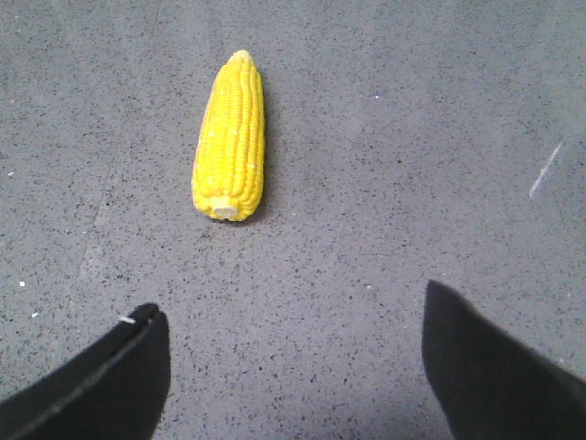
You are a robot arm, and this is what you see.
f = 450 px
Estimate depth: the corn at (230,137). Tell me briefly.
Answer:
Its depth is about 13.0 inches.
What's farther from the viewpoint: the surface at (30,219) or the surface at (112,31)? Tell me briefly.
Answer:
That would be the surface at (112,31).
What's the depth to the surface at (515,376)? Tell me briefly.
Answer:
The depth is 3.0 inches.
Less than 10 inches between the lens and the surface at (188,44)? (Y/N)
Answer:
N
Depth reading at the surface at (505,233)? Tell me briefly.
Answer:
That's 13.1 inches.
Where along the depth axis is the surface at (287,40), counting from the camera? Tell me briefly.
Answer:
Depth: 18.7 inches.
